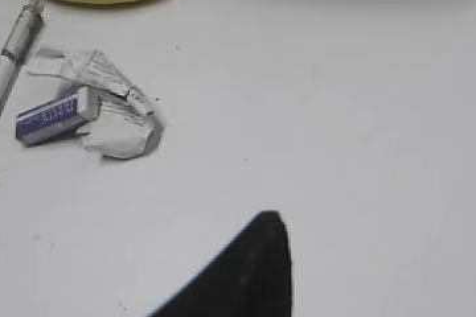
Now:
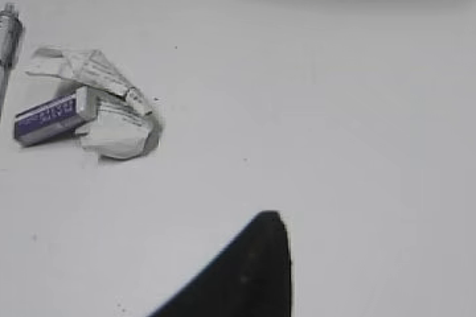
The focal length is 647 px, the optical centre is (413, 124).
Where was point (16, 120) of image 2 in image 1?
[18, 120]
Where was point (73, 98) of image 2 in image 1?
[74, 98]
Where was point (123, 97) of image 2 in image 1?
[124, 97]
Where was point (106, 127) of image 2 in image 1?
[107, 127]
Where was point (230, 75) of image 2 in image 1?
[231, 76]
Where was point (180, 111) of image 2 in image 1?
[181, 111]
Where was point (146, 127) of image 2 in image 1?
[147, 127]
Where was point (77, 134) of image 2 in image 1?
[78, 133]
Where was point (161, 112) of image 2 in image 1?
[162, 112]
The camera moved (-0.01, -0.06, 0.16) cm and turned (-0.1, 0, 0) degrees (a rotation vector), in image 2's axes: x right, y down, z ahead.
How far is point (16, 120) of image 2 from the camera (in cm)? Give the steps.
In image 1: (18, 120)
Lens distortion: too large to triangulate
Depth ≈ 38.6 cm
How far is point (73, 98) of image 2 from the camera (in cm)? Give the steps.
In image 1: (74, 98)
Lens distortion: small
With the camera's turn undone = (74, 98) rotated by (0.1, 0, 0) degrees = (74, 97)
Shift in x = 74 - 73 = 1 px, too small to triangulate
Depth ≈ 38.7 cm
